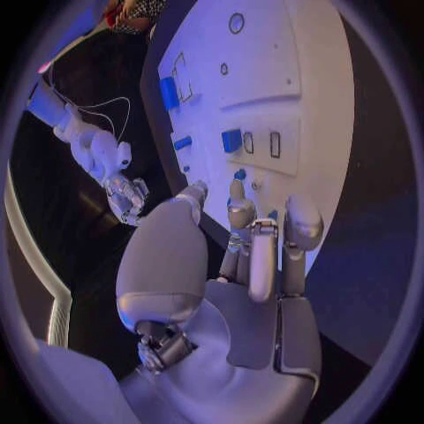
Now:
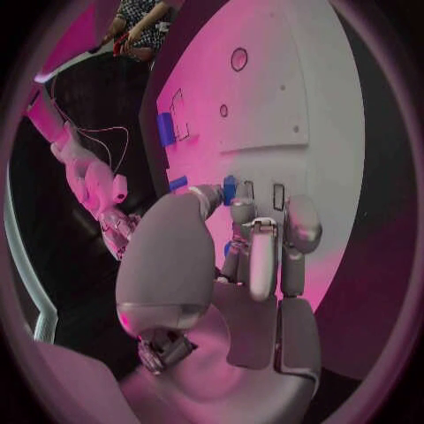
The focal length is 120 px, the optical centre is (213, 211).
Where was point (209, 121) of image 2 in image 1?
[211, 80]
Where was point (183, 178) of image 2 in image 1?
[188, 138]
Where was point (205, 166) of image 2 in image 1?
[208, 123]
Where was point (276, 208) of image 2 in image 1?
[274, 156]
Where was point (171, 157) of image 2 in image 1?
[175, 120]
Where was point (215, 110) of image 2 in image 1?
[216, 69]
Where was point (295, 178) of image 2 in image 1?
[290, 127]
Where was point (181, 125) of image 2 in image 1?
[184, 87]
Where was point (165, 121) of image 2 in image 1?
[167, 85]
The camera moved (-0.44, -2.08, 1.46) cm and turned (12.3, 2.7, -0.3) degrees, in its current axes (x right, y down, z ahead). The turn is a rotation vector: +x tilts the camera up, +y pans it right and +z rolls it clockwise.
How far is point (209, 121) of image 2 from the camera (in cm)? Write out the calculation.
Match in image 1: (211, 80)
Lens distortion: too large to triangulate
Depth by eye ≈ 14.9 cm
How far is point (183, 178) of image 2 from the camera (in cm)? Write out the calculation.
Match in image 1: (188, 138)
Lens distortion: too large to triangulate
Depth by eye ≈ 23.2 cm
